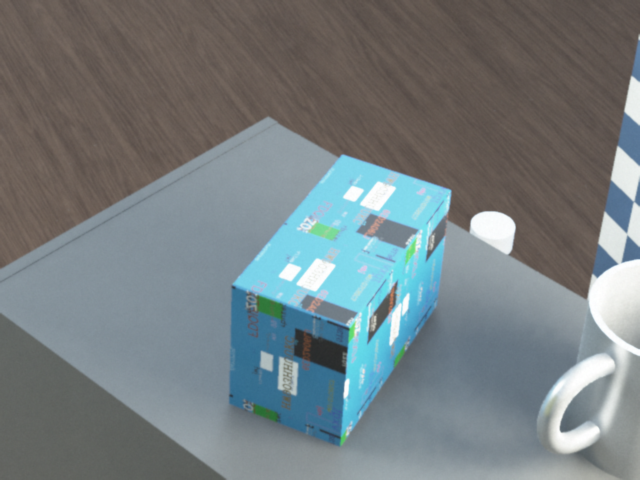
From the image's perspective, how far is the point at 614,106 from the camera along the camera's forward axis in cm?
277.8

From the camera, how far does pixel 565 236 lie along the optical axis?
2.501 m

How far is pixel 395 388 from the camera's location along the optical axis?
826mm

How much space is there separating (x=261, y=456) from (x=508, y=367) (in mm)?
139

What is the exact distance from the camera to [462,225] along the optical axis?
98.79 inches

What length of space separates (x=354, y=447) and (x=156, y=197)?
0.216 metres

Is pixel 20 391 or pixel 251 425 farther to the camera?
pixel 20 391

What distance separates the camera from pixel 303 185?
95.1cm

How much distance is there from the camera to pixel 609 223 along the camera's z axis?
1.571 metres

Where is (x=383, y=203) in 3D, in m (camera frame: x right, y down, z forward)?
(0.031, -0.018, 0.816)

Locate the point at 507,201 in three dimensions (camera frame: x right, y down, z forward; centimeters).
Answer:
(28.6, -5.9, 256.1)

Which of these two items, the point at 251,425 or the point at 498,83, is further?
the point at 498,83

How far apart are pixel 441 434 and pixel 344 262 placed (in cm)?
9.8

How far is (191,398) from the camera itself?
2.668 ft

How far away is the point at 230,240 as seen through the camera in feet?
2.983

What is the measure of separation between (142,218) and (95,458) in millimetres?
141

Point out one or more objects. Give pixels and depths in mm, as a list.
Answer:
- mug (603, 381): 762 mm
